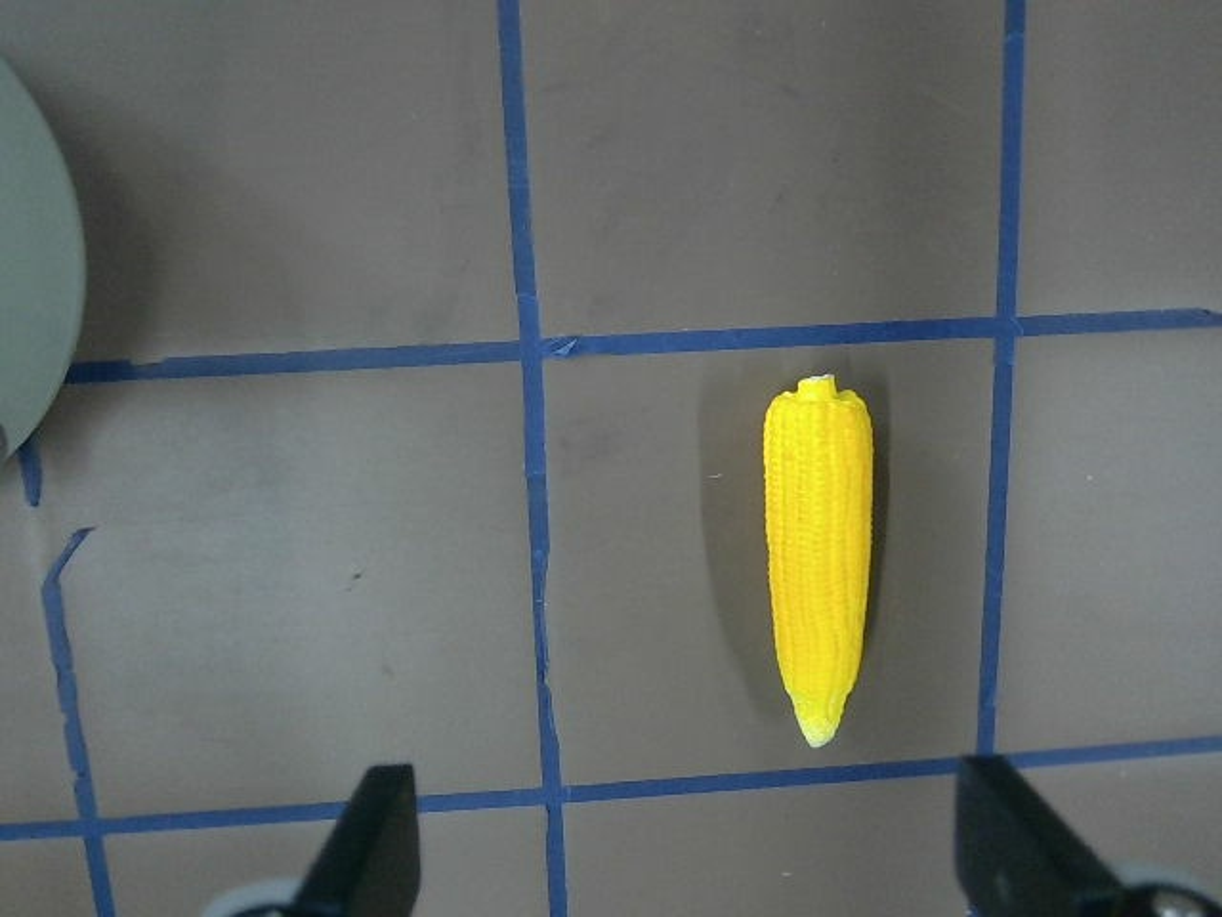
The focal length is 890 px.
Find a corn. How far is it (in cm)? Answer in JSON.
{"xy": [816, 425], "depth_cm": 40.2}
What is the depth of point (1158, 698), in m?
0.488
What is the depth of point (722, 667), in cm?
46.9
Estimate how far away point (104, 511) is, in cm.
43.4
